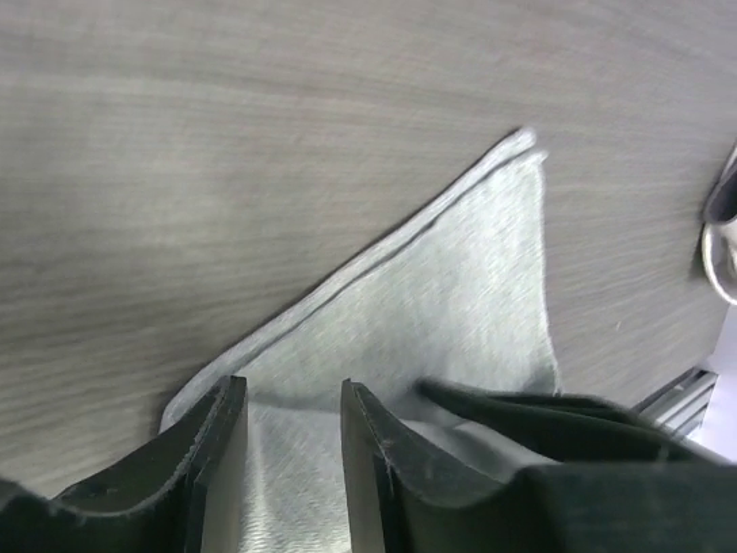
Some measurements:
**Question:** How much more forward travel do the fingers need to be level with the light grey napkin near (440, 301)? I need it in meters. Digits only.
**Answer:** 0.080

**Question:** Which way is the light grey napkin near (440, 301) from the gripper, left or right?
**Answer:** right

